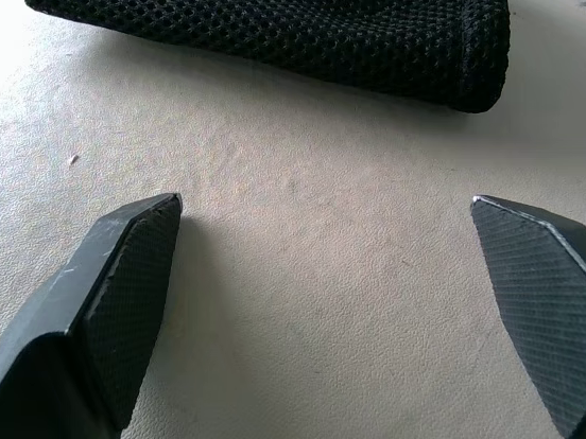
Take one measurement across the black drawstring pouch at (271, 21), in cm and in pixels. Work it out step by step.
True span ~ 13.6 cm
Endpoints: (79, 21), (507, 21)
Apparent span = 507 - 79 = 428 px
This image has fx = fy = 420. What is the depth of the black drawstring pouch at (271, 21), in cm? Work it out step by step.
Depth = focal length * true span / apparent span = 420 * 13.6 / 428 = 13.3 cm
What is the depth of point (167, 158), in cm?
11.9
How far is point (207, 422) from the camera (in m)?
0.078
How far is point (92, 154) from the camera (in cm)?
11.8
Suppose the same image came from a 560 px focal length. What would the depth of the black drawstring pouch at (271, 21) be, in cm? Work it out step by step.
Depth = focal length * true span / apparent span = 560 * 13.6 / 428 = 17.8 cm
